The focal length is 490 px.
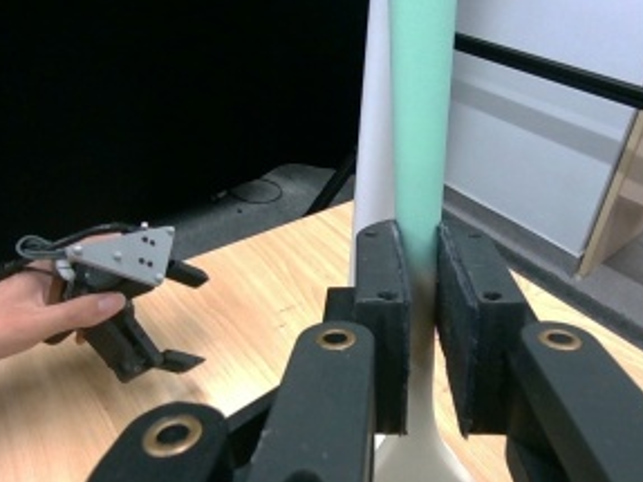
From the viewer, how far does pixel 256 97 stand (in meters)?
1.804

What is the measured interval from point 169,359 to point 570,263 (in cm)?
152.0

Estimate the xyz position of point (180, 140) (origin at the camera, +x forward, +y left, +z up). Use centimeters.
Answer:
(171.1, 47.4, 34.4)

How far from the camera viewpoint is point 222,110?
174.9 centimetres

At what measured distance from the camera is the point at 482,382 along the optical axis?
0.077 meters

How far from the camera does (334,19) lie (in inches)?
71.86

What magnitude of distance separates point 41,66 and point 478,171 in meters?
1.430

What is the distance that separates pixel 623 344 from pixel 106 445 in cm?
53.2

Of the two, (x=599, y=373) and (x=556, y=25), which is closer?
(x=599, y=373)

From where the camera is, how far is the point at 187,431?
59 mm

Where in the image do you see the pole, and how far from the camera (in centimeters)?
(373, 131), 18.1 centimeters

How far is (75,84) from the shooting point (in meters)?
1.432

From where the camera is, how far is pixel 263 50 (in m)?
1.723

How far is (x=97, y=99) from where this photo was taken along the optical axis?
148.7 cm

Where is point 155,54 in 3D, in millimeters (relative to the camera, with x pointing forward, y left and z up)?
(1517, 495, 563)

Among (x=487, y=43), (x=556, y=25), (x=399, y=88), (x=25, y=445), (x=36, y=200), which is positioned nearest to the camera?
(x=399, y=88)

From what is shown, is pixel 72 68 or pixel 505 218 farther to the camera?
pixel 505 218

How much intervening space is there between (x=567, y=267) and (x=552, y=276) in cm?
8.4

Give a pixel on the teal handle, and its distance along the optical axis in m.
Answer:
(422,97), 0.083 m
